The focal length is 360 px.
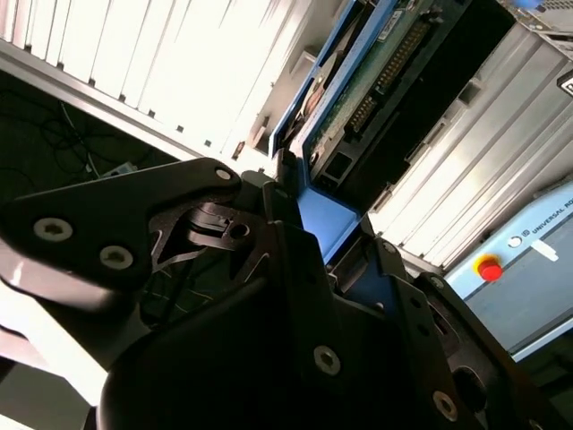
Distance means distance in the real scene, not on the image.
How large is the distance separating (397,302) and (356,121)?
0.063 metres

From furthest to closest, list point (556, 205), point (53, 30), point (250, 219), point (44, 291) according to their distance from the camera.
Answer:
point (556, 205)
point (53, 30)
point (250, 219)
point (44, 291)

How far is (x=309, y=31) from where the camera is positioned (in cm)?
39.7

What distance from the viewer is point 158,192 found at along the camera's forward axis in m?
0.089

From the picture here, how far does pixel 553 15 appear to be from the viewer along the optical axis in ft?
1.028

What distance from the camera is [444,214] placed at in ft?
1.670

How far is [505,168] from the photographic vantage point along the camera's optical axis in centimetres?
47.1

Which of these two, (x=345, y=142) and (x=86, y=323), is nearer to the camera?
(x=86, y=323)

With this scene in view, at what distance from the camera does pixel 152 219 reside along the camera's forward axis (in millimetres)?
83

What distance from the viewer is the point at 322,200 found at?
126 mm

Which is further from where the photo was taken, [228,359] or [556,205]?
[556,205]

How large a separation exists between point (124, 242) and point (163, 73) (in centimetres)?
41.6

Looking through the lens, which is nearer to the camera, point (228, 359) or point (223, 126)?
point (228, 359)

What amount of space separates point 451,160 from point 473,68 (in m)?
0.400

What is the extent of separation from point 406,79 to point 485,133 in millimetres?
406

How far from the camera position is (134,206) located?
81 millimetres

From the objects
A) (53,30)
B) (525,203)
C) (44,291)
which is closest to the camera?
(44,291)

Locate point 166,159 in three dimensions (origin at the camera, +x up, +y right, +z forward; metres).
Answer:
(0.206, -0.458, 1.367)

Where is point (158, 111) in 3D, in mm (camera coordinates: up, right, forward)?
(131, -162, 453)

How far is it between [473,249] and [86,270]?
21.71 inches

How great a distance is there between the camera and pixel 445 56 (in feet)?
0.348

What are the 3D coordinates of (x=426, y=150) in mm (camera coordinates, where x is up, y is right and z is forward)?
(81, 185, 460)

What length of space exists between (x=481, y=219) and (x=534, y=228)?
0.213 ft
